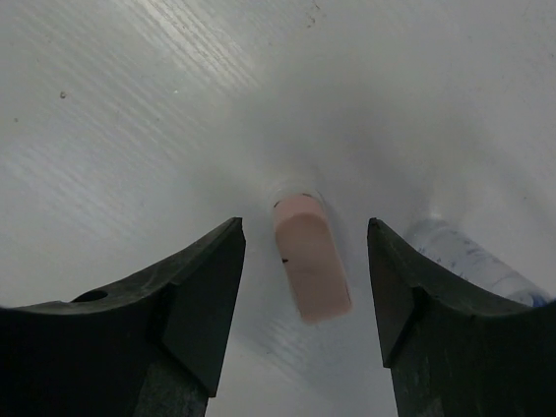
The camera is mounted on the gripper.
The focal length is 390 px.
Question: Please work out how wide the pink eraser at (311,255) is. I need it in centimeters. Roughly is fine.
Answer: 2 centimeters, roughly.

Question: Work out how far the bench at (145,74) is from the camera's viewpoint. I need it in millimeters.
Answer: Roughly 167 millimeters.

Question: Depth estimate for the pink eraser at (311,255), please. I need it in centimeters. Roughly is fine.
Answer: Somewhere near 15 centimeters.

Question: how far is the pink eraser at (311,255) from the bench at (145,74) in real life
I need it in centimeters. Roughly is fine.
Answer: Straight line: 11 centimeters.

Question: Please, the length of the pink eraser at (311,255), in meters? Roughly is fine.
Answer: It's about 0.06 meters long.

